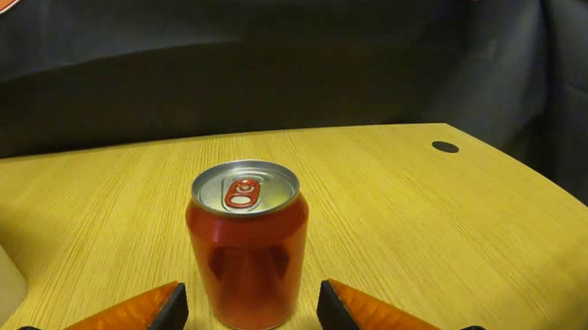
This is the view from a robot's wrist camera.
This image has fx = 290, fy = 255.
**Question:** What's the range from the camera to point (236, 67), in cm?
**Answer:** 39.0 cm.

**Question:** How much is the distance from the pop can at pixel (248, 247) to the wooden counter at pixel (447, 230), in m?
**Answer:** 0.227 m.

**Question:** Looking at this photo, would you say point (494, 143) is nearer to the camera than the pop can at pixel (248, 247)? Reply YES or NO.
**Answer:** NO.

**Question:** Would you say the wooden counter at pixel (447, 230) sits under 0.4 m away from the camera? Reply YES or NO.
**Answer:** YES.

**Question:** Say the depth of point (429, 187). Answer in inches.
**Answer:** 13.3 in.

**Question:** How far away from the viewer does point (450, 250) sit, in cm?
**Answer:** 22.1 cm.

